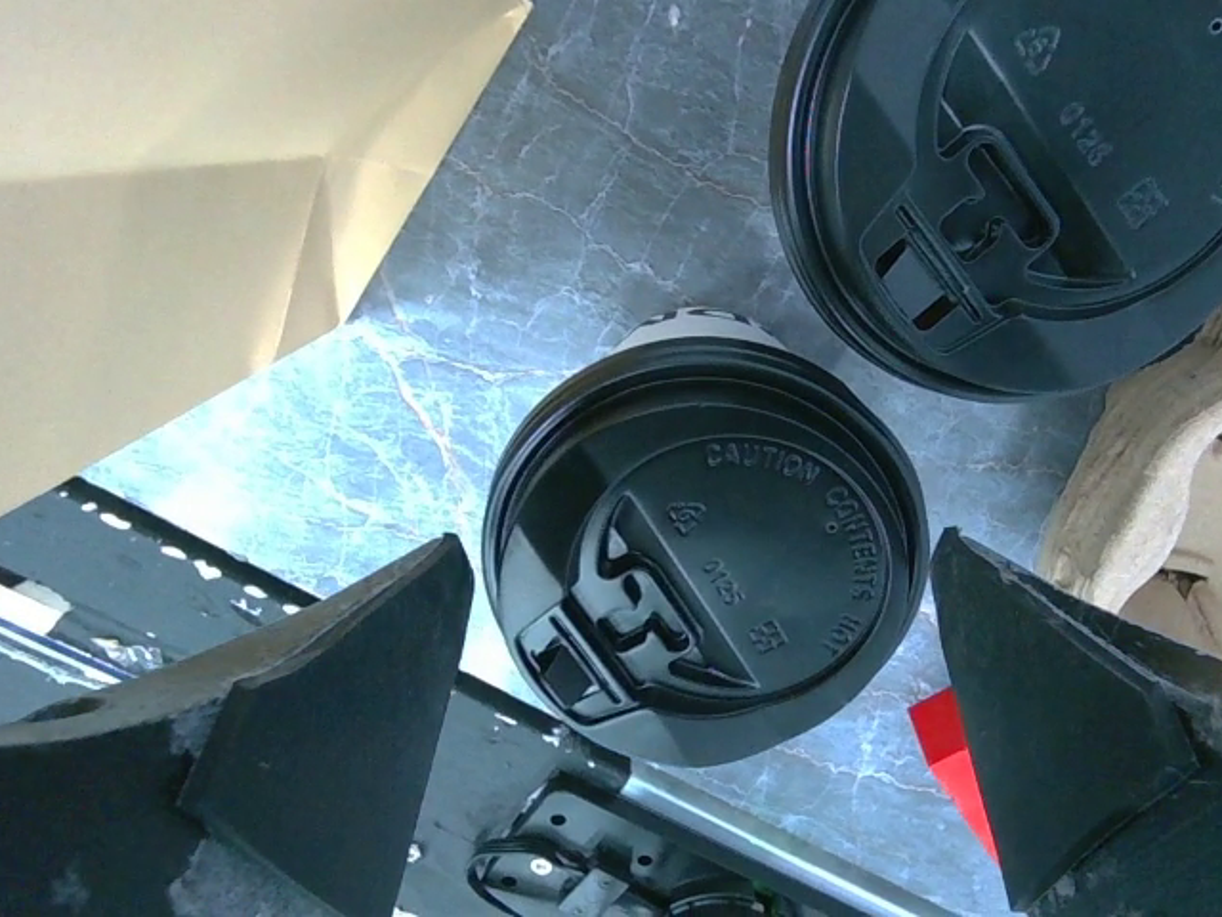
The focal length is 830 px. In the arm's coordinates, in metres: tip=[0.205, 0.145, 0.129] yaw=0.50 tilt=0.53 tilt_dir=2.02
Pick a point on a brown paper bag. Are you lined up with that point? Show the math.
Brown paper bag: at (174, 151)
Where the gripper would land: (699, 554)
Gap right in the picture ≈ -0.080 m
Gap up in the picture ≈ 0.069 m
Picture right, in the arm's axes = (cos(yaw), sin(yaw)) = (cos(0.50), sin(0.50)) = (0.878, 0.479)
Picture up, in the arm's axes = (-sin(yaw), cos(yaw)) = (-0.479, 0.878)
Move = gap right · picture right + gap up · picture up = -0.080 · (0.878, 0.479) + 0.069 · (-0.479, 0.878) = (-0.103, 0.022) m
New position = tip + move = (0.205, 0.145) + (-0.103, 0.022) = (0.102, 0.167) m
Distance to move = √((-0.103)² + 0.022²) = 0.105 m
Lined up (within 0.02 m)? 0.105 ≥ 0.02, so no
